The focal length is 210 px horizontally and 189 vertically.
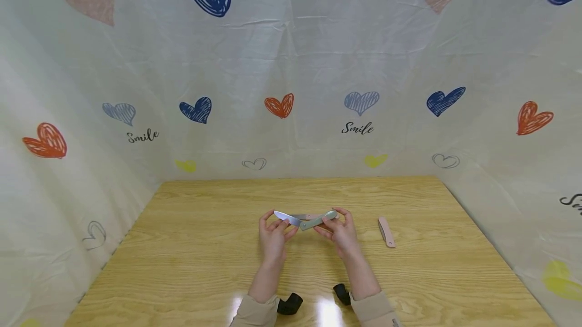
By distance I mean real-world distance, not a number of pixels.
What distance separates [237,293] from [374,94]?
612 millimetres

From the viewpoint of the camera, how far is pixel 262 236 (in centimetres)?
47.8

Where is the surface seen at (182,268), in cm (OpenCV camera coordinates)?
(-28.0, 29.5, 53.5)

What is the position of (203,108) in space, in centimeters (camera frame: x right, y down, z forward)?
(-22.7, -15.5, 53.4)

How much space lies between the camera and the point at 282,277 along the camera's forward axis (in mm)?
512

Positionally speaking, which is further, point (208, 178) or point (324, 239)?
point (208, 178)

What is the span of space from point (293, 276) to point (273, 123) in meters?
0.430

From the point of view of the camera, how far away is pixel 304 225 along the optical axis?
519mm

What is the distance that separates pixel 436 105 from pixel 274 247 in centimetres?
55.8

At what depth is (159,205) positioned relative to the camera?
2.263 ft

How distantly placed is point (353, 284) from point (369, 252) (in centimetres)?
16.8

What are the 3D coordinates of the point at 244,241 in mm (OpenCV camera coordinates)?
(-136, 243, 589)

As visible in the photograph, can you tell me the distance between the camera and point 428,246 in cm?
57.1

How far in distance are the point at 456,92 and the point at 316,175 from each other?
474 mm

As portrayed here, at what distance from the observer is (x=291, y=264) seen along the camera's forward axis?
537mm

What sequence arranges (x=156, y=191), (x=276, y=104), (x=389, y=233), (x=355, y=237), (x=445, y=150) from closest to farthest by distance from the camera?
(x=355, y=237) < (x=276, y=104) < (x=389, y=233) < (x=445, y=150) < (x=156, y=191)

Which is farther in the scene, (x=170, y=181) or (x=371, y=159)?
(x=170, y=181)

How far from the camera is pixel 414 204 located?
2.252ft

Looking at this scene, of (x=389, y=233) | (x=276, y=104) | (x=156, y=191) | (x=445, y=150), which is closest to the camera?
(x=276, y=104)

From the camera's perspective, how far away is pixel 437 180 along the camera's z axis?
0.782 m

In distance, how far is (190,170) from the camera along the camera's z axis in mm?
738

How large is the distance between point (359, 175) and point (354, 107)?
0.332m

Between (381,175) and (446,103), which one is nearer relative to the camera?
(446,103)
